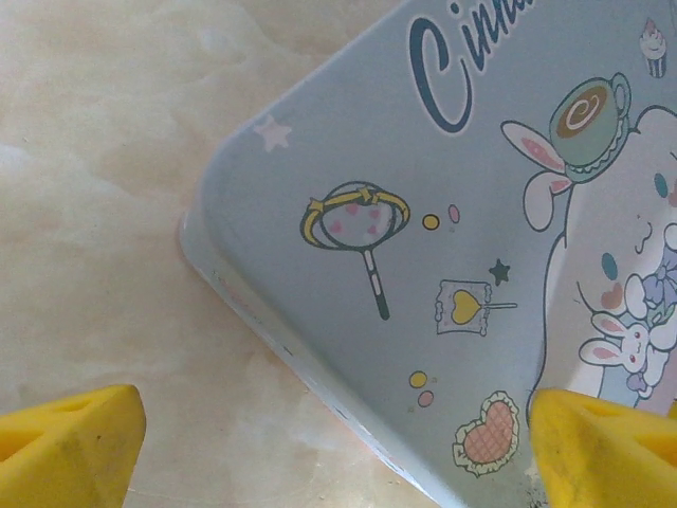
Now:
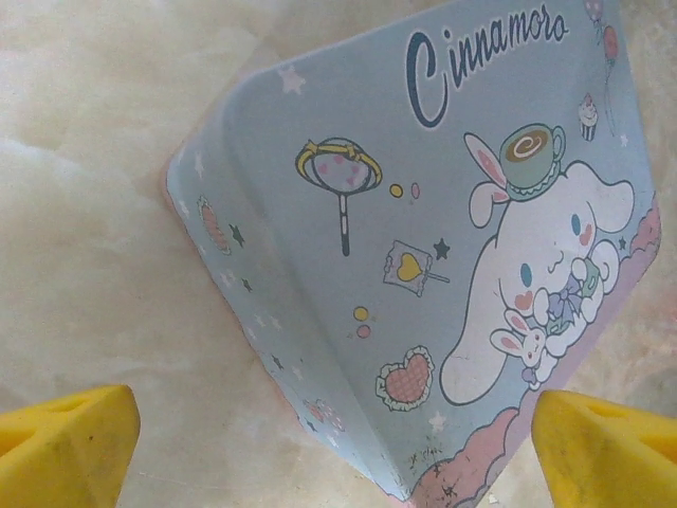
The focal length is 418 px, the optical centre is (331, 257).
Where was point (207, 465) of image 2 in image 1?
[208, 477]
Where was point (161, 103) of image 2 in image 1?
[112, 74]
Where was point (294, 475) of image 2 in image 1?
[314, 484]
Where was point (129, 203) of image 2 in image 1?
[86, 189]
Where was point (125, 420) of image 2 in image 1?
on the gripper
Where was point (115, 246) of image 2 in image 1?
[75, 237]
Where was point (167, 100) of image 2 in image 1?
[119, 70]
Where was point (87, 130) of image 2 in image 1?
[29, 112]
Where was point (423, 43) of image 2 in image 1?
moved
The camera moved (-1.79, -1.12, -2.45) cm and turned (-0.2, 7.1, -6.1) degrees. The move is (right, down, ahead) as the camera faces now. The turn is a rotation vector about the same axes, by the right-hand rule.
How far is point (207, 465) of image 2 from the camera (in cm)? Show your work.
Same point in image 1: (208, 477)
Lens distortion: small
Corrected for the turn = (208, 477) rotated by (0.2, -7.1, 6.1) degrees = (125, 468)
Parallax in x = 125 - 207 = -82 px
Pixels from centre = 125 - 331 = -206 px
Depth = (focal length * move right - pixels from centre * move ahead) / parallax = (418 * (-1.79) - (-206) * (-2.45)) / (-82) = (-748.22 - 504.7) / (-82) = -1252.92 / (-82) = 15.3 cm
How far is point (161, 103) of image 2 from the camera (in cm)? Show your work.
Same point in image 1: (112, 74)
Lens distortion: small
Corrected for the turn = (112, 74) rotated by (0.2, -7.1, 6.1) degrees = (64, 32)
Parallax in x = 64 - 161 = -97 px
Pixels from centre = 64 - 331 = -267 px
Depth = (focal length * move right - pixels from centre * move ahead) / parallax = (418 * (-1.79) - (-267) * (-2.45)) / (-97) = (-748.22 - 654.15) / (-97) = -1402.37 / (-97) = 14.5 cm
